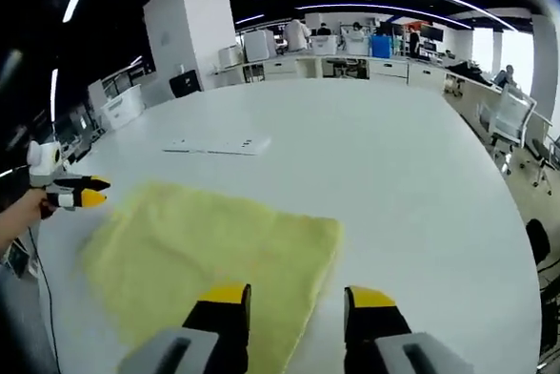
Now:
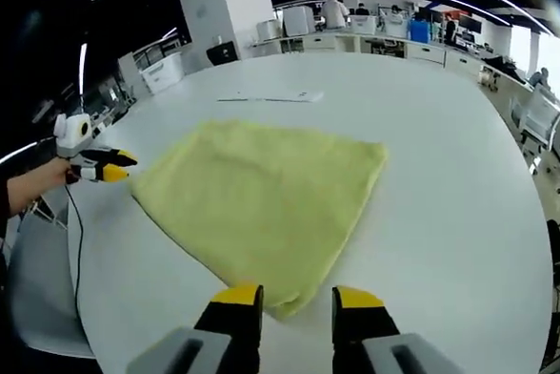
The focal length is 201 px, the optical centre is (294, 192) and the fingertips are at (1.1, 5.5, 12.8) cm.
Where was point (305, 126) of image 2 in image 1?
[245, 194]
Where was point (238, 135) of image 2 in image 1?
[171, 210]
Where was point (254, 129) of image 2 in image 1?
[190, 199]
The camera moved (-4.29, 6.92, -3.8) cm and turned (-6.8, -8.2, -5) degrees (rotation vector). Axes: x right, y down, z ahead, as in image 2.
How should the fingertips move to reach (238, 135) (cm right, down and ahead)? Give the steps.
Match in image 1: (171, 210)
Lens distortion: too large to triangulate
Depth by eye ≈ 31.2 cm
Right of the camera ≈ -9.2 cm
Down from the camera ≈ -9.3 cm
Offset = (right, down, depth) - fingertips = (-9.2, -9.3, 31.2) - (1.1, 5.5, 12.8) = (-10.3, -14.8, 18.4) cm
Would closing now pinch that exact spot? no
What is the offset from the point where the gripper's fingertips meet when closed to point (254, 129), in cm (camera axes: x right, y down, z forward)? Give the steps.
Match in image 1: (190, 199)
Lens distortion: too large to triangulate
Depth by eye ≈ 31.7 cm
Right of the camera ≈ -6.6 cm
Down from the camera ≈ -10.4 cm
Offset = (right, down, depth) - fingertips = (-6.6, -10.4, 31.7) - (1.1, 5.5, 12.8) = (-7.7, -15.9, 18.9) cm
Would closing now pinch that exact spot? no
